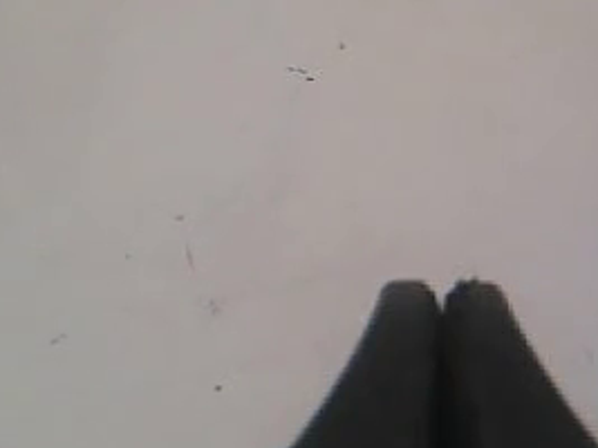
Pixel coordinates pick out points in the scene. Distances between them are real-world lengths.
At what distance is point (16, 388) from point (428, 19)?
15.3 cm

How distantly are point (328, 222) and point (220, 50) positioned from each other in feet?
0.23

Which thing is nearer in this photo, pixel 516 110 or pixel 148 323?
pixel 148 323

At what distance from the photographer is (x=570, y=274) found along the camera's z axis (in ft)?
0.85

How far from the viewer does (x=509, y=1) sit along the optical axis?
32.6cm

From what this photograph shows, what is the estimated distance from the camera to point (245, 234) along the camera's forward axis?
274 mm

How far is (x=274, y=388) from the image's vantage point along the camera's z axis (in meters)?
0.25

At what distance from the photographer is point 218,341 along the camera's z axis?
0.26 m

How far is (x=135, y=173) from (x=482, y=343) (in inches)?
7.75

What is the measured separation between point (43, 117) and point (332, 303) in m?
0.10

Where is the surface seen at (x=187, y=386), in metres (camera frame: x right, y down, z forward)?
(-0.023, 0.034, 0.248)

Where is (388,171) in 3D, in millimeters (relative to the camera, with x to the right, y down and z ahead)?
(23, -13, 284)

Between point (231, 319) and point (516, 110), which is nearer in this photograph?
point (231, 319)

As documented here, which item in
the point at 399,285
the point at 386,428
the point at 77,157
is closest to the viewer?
the point at 386,428

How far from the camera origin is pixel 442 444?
0.09 metres

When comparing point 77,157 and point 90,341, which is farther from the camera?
point 77,157

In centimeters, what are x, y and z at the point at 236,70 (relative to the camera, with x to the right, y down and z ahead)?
(-1.8, -4.3, 31.1)

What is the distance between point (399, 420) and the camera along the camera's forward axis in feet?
0.29

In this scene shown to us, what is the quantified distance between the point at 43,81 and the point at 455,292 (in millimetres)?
134

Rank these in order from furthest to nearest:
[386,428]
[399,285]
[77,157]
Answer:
[77,157]
[399,285]
[386,428]

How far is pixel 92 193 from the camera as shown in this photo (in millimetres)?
285

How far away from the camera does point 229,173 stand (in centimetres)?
28.6

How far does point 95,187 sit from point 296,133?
0.172 feet
